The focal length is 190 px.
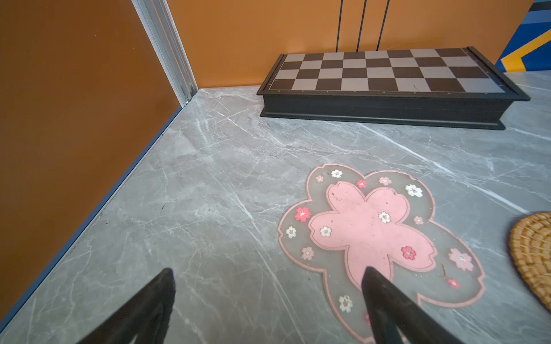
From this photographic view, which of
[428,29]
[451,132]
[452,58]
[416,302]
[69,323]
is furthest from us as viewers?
[428,29]

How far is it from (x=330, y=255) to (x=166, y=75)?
46.4cm

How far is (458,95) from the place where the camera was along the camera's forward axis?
229mm

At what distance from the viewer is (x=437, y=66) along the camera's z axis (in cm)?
28.1

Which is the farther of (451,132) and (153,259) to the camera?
(451,132)

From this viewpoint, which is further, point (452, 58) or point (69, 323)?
point (452, 58)

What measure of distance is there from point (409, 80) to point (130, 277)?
391mm

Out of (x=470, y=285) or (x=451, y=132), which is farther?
(x=451, y=132)

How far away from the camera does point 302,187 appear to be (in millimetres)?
217

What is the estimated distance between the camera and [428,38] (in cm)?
34.0

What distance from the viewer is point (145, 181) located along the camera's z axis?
25.8 cm

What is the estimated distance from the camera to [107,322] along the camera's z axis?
6.3 cm

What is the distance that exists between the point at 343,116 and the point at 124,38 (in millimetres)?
385

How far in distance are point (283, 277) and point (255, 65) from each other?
0.40 metres

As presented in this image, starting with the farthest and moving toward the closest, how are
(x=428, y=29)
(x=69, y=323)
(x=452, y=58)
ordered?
(x=428, y=29) → (x=452, y=58) → (x=69, y=323)

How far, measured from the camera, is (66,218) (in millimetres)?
258

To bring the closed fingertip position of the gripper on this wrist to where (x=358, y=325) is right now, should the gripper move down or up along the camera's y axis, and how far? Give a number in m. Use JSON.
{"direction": "down", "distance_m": 0.051}

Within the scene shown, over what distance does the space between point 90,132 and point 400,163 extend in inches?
16.58

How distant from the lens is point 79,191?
0.27m

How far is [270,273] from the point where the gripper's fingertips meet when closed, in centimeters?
7.5

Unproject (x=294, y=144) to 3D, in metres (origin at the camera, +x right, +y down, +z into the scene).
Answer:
(0.035, -0.031, 0.266)

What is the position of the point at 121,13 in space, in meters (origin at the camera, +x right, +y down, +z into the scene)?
(-0.248, -0.245, 0.322)

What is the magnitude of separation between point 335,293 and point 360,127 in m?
0.21

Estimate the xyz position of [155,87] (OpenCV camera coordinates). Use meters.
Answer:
(-0.236, -0.158, 0.399)

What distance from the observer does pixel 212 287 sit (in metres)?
0.16

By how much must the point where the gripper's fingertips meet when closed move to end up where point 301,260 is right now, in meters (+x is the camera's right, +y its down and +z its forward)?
(0.027, 0.023, 0.071)

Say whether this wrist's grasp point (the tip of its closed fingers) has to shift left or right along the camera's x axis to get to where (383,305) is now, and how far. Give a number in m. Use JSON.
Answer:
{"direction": "right", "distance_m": 0.047}
